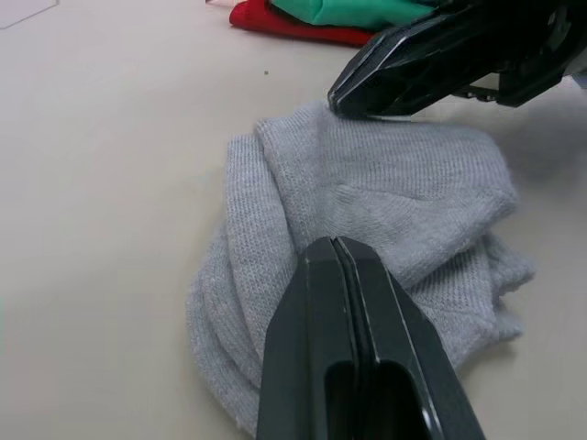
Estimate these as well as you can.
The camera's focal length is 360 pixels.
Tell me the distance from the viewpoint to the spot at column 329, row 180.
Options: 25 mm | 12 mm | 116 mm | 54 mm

116 mm

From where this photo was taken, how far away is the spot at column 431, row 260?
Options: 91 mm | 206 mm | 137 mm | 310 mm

91 mm

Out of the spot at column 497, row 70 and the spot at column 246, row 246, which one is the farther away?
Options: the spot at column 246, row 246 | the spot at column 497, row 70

the spot at column 497, row 70

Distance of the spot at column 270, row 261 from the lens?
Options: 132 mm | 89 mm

89 mm

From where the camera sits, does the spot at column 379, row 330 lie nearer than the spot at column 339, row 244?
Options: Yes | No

Yes

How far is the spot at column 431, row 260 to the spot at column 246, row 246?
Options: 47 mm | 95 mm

47 mm

